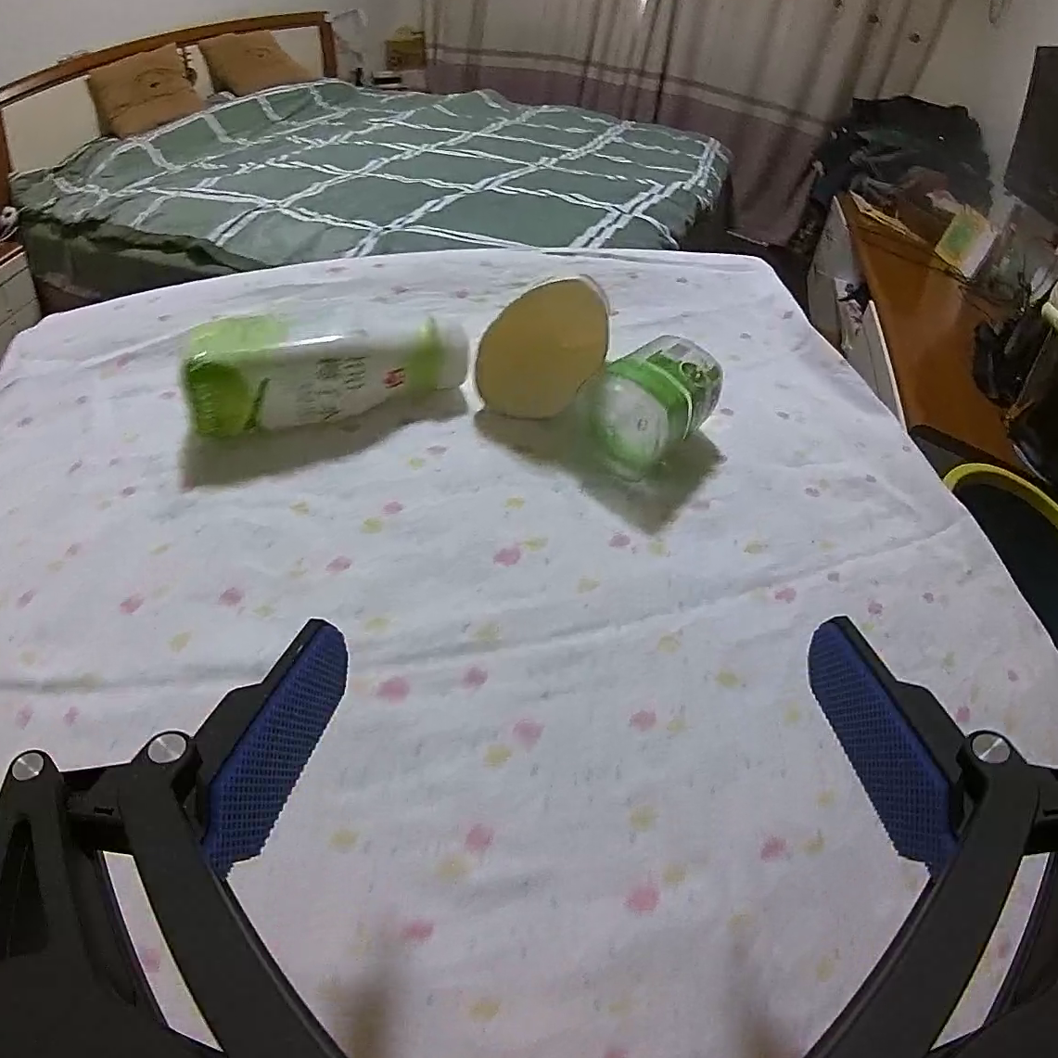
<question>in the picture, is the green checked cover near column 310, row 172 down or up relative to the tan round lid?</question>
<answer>Up.</answer>
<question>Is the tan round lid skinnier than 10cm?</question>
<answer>Yes.</answer>
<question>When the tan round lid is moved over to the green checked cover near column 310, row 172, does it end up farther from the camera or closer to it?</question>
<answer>Farther.</answer>
